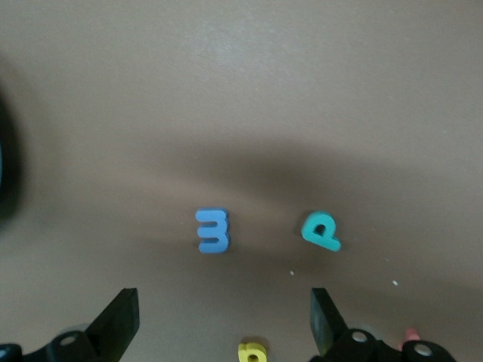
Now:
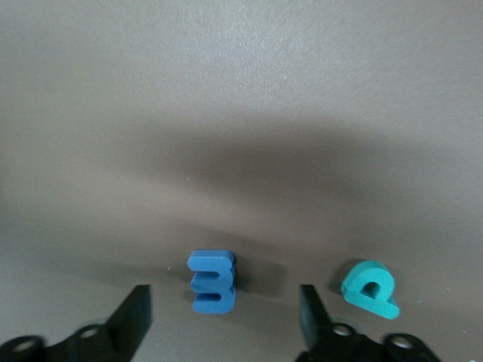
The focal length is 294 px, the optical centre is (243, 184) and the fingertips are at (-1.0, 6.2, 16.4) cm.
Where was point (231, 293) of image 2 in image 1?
[226, 237]
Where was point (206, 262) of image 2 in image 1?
[208, 215]
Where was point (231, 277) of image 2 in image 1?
[226, 225]
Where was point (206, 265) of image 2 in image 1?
[208, 217]
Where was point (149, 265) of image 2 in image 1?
[167, 223]
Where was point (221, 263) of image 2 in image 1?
[219, 215]
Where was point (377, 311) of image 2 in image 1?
[325, 245]
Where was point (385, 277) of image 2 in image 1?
[329, 220]
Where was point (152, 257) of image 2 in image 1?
[170, 214]
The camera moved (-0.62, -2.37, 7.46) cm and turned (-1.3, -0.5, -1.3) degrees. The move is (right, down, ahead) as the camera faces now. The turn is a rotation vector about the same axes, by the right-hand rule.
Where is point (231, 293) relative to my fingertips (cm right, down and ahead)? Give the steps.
In image 1: (226, 237)
Lens distortion: small
Corrected for the turn = (226, 237) rotated by (1.3, 0.5, 1.3) degrees = (228, 230)
Parallax in y = 230 - 293 = -63 px
Pixels from centre = 230 - 184 = 46 px
Depth = (focal length * move down - pixels from centre * move ahead) / parallax = (294 * (-2.37) - 46 * 7.46) / (-63) = (-696.78 - 343.16) / (-63) = -1039.94 / (-63) = 16.5 cm
Right of the camera = (x - centre x) * depth / focal length = (231 - 243) * 16.5 / 294 = -0.7 cm
Down from the camera = (y - centre y) * depth / focal length = (293 - 184) * 16.5 / 294 = 6.1 cm
Offset = (right, down, depth) - fingertips = (-0.7, 6.1, 16.5) - (-1.0, 6.2, 16.4) = (0.3, -0.1, 0.1) cm
Would the fingertips close on that exact spot? yes
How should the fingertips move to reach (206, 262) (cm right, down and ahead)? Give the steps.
In image 1: (208, 215)
Lens distortion: small
Corrected for the turn = (208, 215) rotated by (1.3, 0.5, 1.3) degrees = (210, 207)
Parallax in y = 207 - 262 = -55 px
Pixels from centre = 207 - 184 = 23 px
Depth = (focal length * move down - pixels from centre * move ahead) / parallax = (294 * (-2.37) - 23 * 7.46) / (-55) = (-696.78 - 171.58) / (-55) = -868.36 / (-55) = 15.8 cm
Right of the camera = (x - centre x) * depth / focal length = (206 - 243) * 15.8 / 294 = -2.0 cm
Down from the camera = (y - centre y) * depth / focal length = (262 - 184) * 15.8 / 294 = 4.2 cm
Offset = (right, down, depth) - fingertips = (-2.0, 4.2, 15.8) - (-1.0, 6.2, 16.4) = (-1.0, -2.0, -0.6) cm
Would the fingertips close on that exact spot? no
